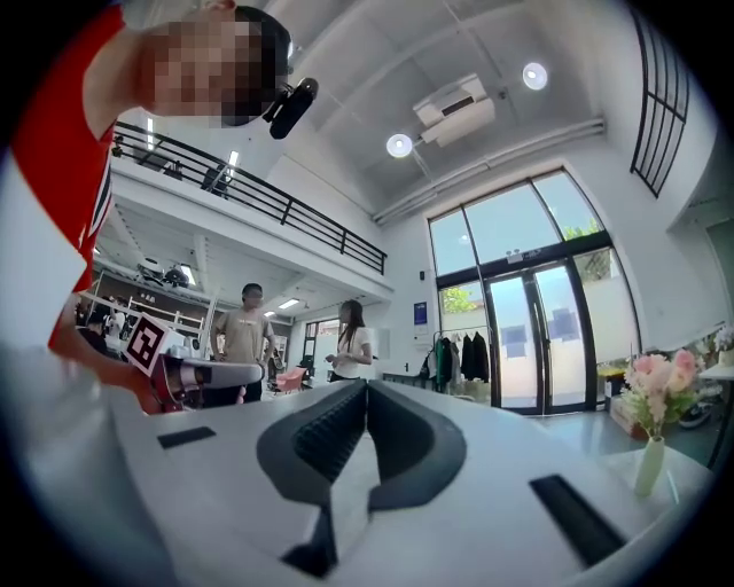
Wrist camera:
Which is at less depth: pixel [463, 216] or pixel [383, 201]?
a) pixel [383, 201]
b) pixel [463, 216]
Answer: b)
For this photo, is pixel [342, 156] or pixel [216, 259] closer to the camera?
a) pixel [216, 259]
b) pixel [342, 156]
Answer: a)
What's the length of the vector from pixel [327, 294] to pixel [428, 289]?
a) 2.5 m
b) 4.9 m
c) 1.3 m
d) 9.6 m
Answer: a)
